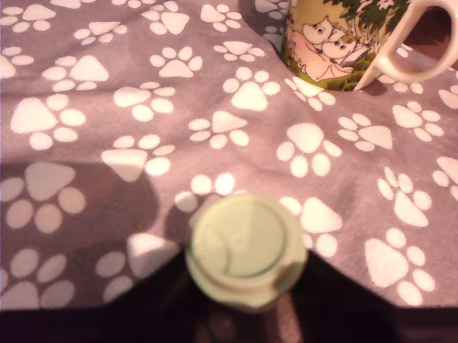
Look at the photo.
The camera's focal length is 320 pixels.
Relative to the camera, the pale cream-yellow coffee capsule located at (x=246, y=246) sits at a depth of 9 cm.
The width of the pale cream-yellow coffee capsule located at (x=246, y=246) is 3 cm.
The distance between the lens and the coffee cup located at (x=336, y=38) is 18 cm.
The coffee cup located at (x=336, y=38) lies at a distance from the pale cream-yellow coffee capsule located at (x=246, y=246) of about 14 cm.
